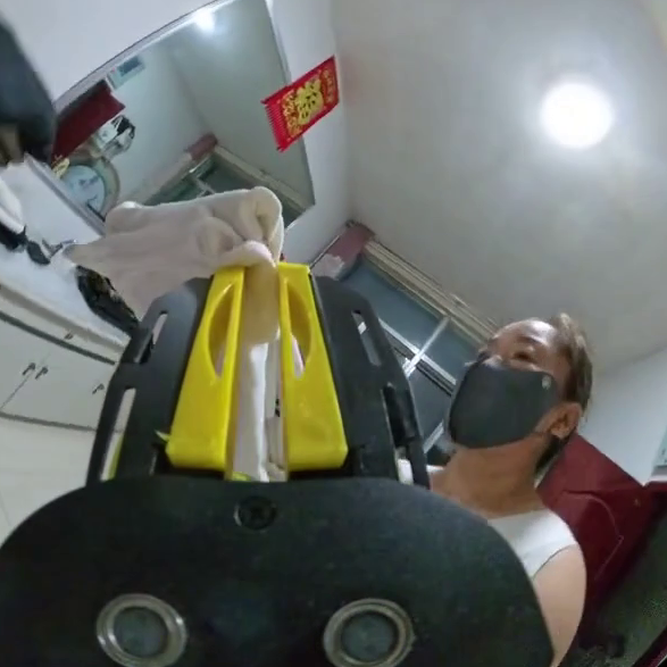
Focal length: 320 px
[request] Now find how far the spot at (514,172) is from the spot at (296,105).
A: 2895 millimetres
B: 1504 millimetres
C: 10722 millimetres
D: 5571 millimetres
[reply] B: 1504 millimetres
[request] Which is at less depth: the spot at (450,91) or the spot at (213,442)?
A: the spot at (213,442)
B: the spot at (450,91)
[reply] A: the spot at (213,442)
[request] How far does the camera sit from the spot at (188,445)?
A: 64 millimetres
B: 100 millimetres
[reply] A: 64 millimetres
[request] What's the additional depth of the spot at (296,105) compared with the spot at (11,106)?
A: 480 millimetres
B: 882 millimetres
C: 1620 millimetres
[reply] C: 1620 millimetres
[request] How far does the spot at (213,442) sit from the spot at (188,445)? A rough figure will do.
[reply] 6 millimetres
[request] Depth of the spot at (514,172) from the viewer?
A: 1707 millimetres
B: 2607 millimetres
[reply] A: 1707 millimetres
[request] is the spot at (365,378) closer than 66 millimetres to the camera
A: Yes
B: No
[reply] B: No
